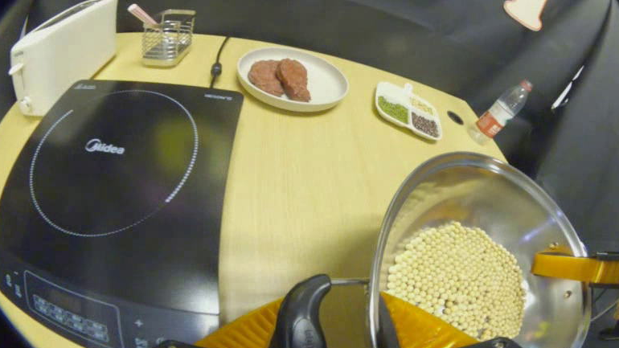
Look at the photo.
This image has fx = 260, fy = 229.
How far apart, point to point, are the steel pot at (467, 199) and the plate at (322, 88)? Report lengths in cm. Roughly is fine. Spell it out.
=> Thirty-six centimetres
Length of the straight line joining the black induction cooktop at (121, 175) and the wooden table at (298, 183)? Report lengths in cm. Roughly is fine. Spell it out.
=> Twenty-one centimetres
The wooden table at (298, 183) is how far from the camera? Report lengths in cm. Roughly is fine. Spell it out.
=> Thirty-two centimetres
Of the two, the surface at (223, 71) and the steel pot at (467, 199), which one is farther back?
=> The surface at (223, 71)
